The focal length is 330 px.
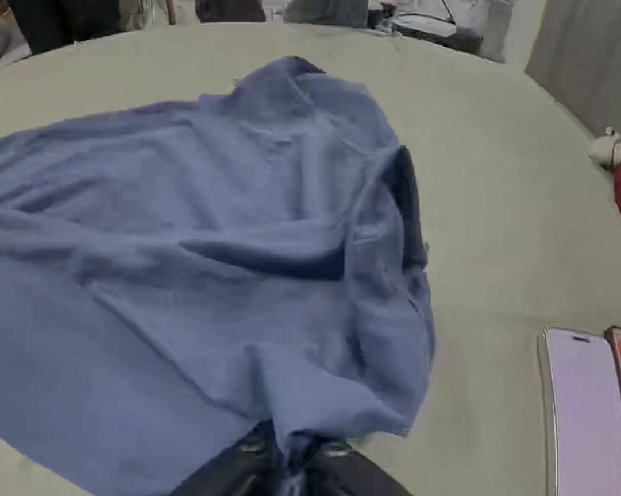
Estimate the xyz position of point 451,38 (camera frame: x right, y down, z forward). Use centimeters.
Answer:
(106.9, -163.2, 205.4)

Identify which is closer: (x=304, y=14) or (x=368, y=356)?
(x=368, y=356)

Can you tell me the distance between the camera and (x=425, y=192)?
256 mm

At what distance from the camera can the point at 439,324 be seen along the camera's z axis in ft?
0.576

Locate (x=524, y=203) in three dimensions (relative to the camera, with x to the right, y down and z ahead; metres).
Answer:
(0.200, -0.047, 0.266)

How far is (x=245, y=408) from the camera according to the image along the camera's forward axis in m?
0.128

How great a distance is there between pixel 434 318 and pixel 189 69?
18.36 inches

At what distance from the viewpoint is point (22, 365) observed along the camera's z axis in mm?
123

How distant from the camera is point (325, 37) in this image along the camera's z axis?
1.965ft

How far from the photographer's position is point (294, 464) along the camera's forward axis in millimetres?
81

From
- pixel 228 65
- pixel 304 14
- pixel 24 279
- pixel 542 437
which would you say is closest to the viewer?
pixel 542 437

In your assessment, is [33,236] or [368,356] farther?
[33,236]

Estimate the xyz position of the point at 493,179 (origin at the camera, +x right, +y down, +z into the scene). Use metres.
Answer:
(0.177, -0.070, 0.285)

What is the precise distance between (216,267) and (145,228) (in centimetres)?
6.9

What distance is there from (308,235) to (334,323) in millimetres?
51

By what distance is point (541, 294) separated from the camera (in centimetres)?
19.6

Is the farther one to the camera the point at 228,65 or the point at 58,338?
the point at 228,65

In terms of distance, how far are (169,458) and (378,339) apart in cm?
10.8

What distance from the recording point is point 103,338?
143 mm

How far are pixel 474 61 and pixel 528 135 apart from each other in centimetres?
40.6

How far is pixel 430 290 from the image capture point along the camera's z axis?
0.626 ft

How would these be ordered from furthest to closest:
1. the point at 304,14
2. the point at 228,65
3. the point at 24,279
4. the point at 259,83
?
1. the point at 304,14
2. the point at 228,65
3. the point at 259,83
4. the point at 24,279

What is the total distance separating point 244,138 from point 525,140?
14.13 inches
